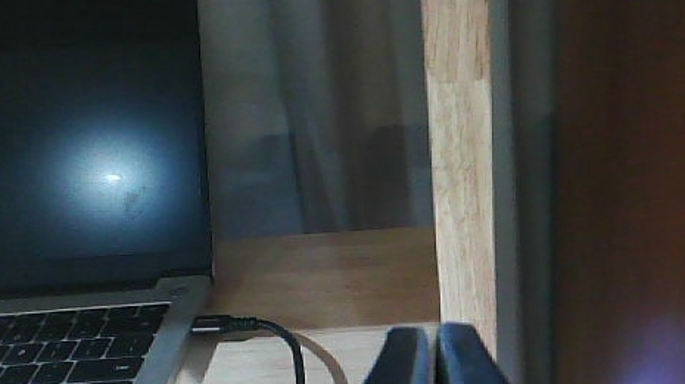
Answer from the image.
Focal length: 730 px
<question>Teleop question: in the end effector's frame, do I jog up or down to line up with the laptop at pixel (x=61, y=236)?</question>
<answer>Down.</answer>
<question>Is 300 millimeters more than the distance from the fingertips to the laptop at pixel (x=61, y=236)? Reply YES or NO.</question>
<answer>NO.</answer>
